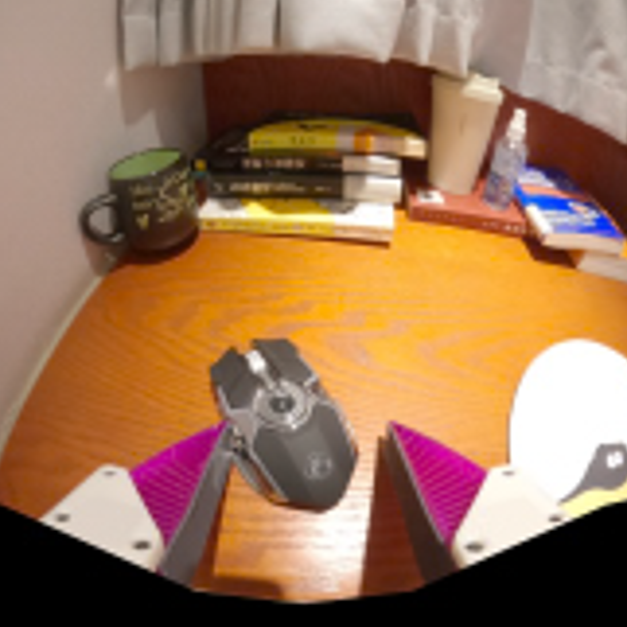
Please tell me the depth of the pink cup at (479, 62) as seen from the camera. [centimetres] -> I'd need a view that shows the pink cup, and this one doesn't.
Where in the image can you see a dark grey computer mouse? -> (278, 418)
Could you estimate how far the pale cup is from the camera in centimetres? -> 33.4 centimetres
is the green mug closer than 50 centimetres to the camera
Yes or no? -> yes
What's the straight distance from the wooden desk at (336, 309) over to the surface at (500, 305) in centimetres? -> 16.2 centimetres
